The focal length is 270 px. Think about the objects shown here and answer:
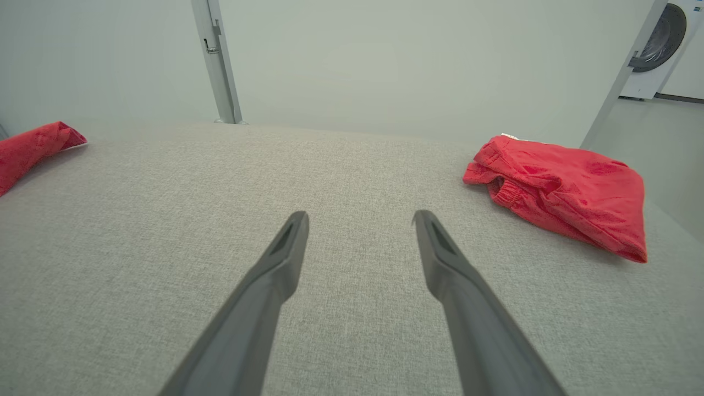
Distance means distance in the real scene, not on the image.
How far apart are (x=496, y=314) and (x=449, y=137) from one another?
2.282 feet

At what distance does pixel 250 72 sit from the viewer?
667 mm

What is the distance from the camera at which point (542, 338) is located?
0.18 m

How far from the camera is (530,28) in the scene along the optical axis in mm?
542

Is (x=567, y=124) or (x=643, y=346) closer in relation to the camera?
(x=643, y=346)

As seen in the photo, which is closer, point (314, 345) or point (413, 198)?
point (314, 345)

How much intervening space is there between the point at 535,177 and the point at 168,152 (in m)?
0.41

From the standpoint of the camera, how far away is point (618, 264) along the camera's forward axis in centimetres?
22.6

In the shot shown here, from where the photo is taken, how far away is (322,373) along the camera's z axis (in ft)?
0.52

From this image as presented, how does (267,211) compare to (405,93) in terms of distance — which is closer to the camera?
(267,211)

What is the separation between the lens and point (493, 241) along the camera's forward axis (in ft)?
0.78

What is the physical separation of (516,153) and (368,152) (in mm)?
170

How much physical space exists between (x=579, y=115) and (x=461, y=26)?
14.01 inches

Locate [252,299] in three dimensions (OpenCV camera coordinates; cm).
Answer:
(-2.5, 2.6, 6.7)

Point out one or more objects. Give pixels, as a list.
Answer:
- washing machine (660, 44)

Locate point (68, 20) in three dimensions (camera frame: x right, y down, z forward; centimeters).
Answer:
(-67.5, -41.8, 60.1)

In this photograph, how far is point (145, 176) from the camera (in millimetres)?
291

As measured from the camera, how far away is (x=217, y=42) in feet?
2.07
